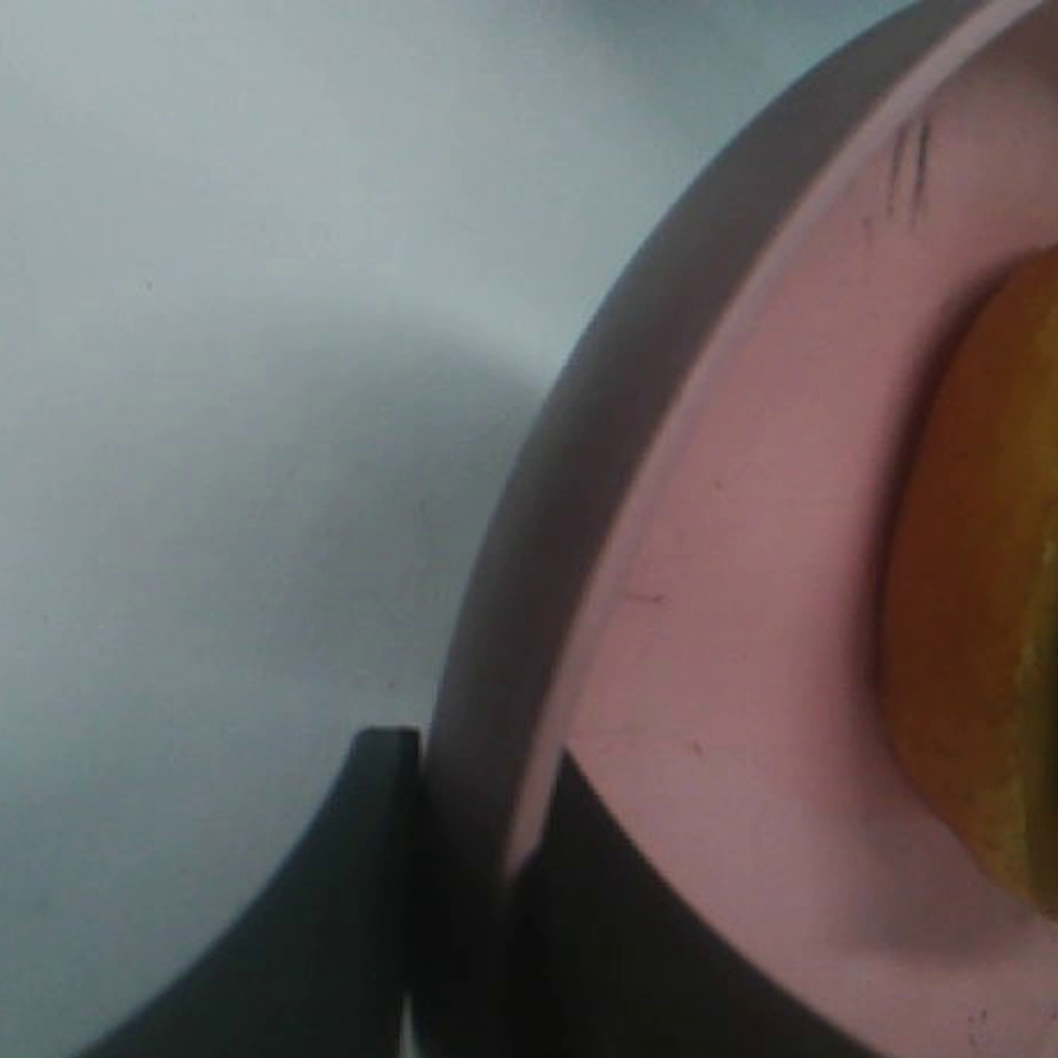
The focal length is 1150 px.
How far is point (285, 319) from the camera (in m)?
0.268
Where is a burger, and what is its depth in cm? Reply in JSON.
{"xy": [1017, 601], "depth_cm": 14.9}
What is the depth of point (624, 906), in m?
0.082
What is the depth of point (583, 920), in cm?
8.0
